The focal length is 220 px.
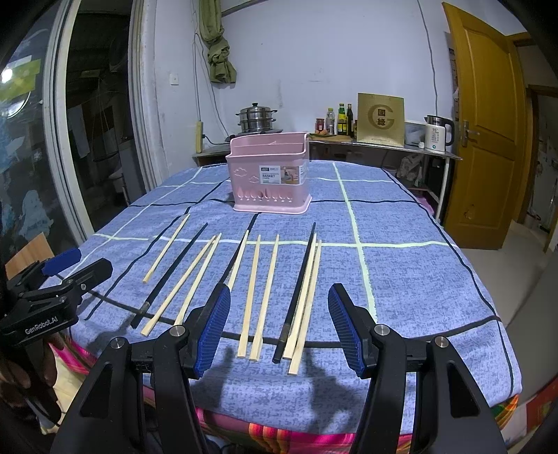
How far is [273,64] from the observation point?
1347 millimetres

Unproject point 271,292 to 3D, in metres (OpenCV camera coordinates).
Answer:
(-0.006, 0.063, 0.228)

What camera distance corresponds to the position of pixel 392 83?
116.9 cm

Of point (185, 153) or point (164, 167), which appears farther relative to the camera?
point (185, 153)

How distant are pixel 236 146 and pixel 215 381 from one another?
1.307 feet

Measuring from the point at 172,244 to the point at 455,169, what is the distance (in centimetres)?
159.4

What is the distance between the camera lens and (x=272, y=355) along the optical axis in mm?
162

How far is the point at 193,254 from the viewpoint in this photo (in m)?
0.299

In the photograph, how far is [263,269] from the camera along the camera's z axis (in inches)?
10.33

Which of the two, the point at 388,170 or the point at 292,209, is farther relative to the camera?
the point at 388,170

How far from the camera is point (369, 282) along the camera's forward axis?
8.84 inches

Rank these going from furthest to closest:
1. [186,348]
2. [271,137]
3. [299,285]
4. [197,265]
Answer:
[271,137], [197,265], [299,285], [186,348]

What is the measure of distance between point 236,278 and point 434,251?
27.6cm

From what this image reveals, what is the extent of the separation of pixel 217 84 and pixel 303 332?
200.1cm

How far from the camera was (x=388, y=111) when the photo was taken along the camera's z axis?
3.175ft

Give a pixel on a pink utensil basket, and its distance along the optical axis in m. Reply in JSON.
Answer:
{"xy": [270, 180], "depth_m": 0.371}

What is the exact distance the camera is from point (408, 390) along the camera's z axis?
105 mm

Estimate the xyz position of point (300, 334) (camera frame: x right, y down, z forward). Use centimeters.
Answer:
(2.0, 8.8, 17.5)
